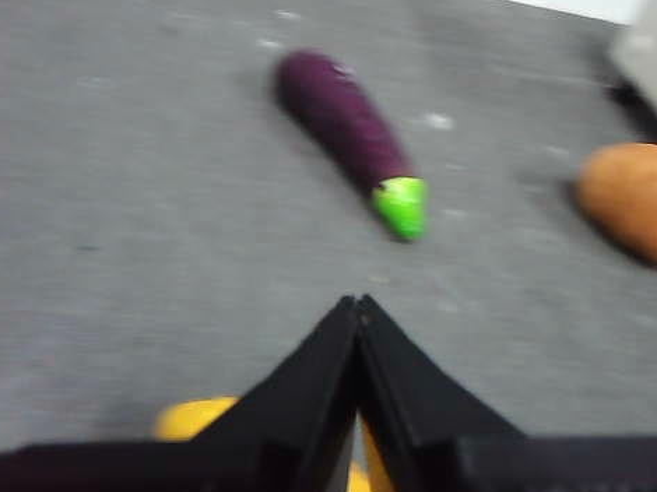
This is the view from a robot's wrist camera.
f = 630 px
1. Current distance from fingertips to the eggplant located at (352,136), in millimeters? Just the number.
245
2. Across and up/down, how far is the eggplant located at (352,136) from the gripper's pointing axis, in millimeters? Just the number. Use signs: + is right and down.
[-3, 27]
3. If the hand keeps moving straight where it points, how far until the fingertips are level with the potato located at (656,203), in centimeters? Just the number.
23.0
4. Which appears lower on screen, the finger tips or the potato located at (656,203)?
The finger tips
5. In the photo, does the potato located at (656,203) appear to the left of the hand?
No
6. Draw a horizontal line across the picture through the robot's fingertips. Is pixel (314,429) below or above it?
Below
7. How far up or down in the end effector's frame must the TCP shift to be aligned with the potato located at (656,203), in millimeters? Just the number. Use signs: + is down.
63
